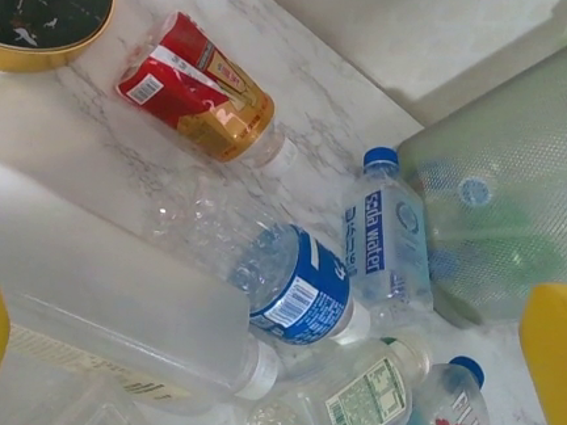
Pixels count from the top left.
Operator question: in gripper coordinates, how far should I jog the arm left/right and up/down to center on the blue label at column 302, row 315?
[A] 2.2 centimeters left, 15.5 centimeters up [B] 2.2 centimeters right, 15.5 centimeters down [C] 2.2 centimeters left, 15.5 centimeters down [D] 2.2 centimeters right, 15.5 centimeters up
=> B
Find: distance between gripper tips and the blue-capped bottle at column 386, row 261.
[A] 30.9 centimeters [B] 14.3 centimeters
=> A
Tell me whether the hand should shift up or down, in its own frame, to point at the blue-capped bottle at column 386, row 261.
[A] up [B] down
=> B
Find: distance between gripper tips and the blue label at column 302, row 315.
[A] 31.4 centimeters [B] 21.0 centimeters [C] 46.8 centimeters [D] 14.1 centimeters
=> B
